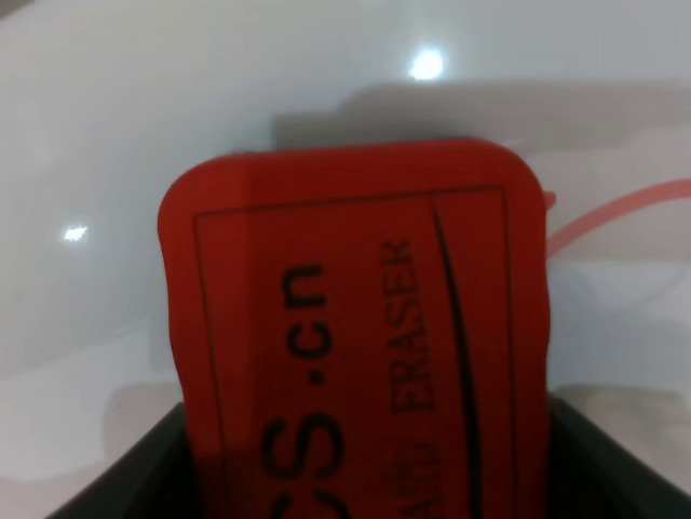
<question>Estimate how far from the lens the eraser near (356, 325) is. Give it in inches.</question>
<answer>3.3 inches.</answer>
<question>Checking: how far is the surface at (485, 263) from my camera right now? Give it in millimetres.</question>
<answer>85 millimetres.</answer>
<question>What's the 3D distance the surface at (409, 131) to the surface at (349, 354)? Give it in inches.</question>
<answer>1.6 inches.</answer>
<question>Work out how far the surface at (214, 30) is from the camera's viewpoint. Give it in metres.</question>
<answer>0.102 metres.</answer>
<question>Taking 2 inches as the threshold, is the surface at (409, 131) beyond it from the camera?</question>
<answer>Yes.</answer>
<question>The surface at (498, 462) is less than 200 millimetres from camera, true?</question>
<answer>Yes.</answer>
